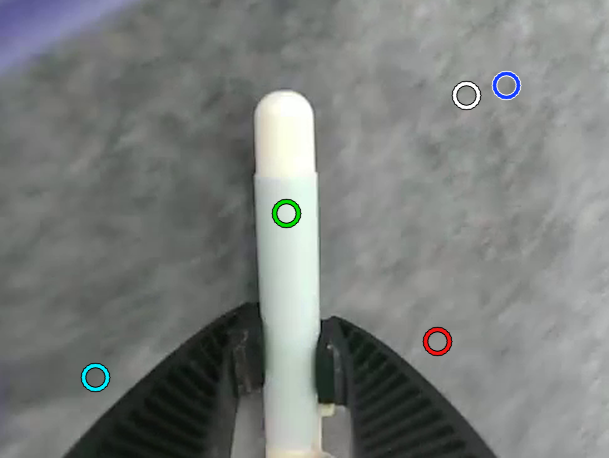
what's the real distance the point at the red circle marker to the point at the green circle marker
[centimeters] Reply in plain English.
Looks like 5.9 cm.
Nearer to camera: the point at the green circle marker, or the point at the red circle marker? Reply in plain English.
The point at the green circle marker is closer to the camera.
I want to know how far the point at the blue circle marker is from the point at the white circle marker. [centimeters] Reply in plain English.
1.0 cm
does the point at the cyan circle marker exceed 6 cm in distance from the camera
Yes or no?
yes
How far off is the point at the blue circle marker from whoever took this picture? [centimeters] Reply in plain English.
Roughly 12.8 cm from the viewpoint.
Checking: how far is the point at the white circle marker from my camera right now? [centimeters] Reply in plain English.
The depth is 12.7 cm.
